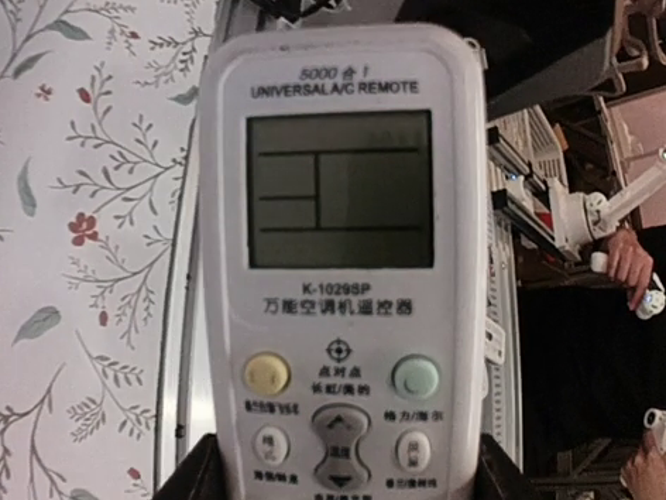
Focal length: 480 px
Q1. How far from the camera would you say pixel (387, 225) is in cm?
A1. 7.0

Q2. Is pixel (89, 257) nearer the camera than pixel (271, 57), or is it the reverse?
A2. pixel (271, 57)

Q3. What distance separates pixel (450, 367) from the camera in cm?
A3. 7.3

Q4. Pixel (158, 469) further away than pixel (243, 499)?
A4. Yes.

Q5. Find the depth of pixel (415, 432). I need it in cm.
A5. 7.4

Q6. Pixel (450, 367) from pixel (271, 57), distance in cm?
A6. 5.5

